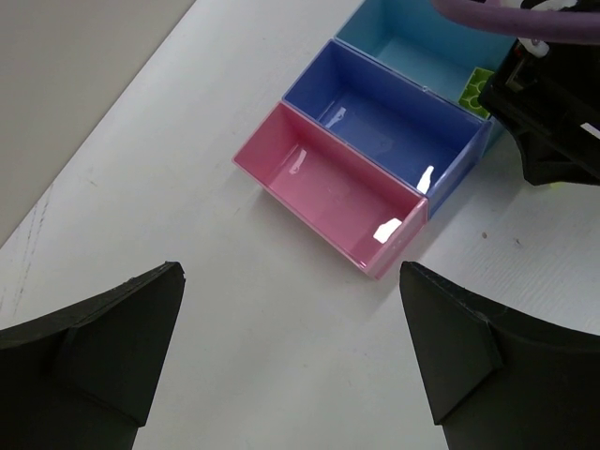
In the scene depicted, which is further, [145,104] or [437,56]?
[145,104]

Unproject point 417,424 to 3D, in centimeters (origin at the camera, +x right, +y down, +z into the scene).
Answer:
(9.8, 16.5, 31.0)

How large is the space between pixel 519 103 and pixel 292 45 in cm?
29.8

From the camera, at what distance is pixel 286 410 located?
0.346 m

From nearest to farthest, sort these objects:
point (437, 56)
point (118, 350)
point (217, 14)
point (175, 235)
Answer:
point (118, 350) < point (437, 56) < point (175, 235) < point (217, 14)

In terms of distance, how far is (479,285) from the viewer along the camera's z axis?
1.047ft

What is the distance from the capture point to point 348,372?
33.7 centimetres

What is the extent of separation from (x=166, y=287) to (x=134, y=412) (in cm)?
4.2

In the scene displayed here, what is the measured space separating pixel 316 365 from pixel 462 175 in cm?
22.1

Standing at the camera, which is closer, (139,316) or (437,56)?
(139,316)

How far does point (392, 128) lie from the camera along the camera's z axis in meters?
0.372

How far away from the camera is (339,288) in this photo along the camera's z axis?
35.6cm

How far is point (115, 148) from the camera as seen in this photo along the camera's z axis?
1.615 feet

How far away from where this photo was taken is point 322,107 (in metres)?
0.392

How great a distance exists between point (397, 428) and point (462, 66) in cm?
34.4

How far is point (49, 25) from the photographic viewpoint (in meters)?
0.406

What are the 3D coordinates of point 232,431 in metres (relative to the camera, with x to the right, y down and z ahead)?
(-0.070, 0.198, 0.358)

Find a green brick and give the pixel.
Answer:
(475, 89)
